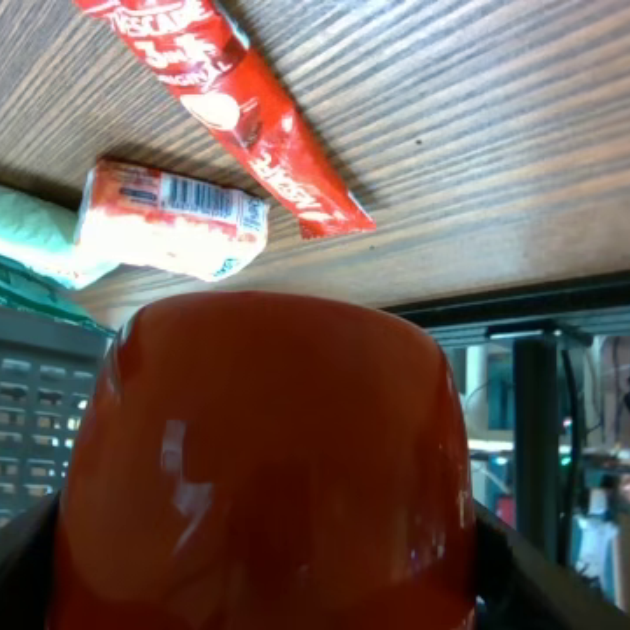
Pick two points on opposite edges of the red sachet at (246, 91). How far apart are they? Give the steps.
Actual size ≈ 2.4 cm
Edges: (209, 129), (268, 71)
Size in pixels = √((268 - 209)² + (129 - 71)²) = 83 px
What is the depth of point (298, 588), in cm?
6.4
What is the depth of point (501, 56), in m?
0.146
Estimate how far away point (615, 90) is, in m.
0.155
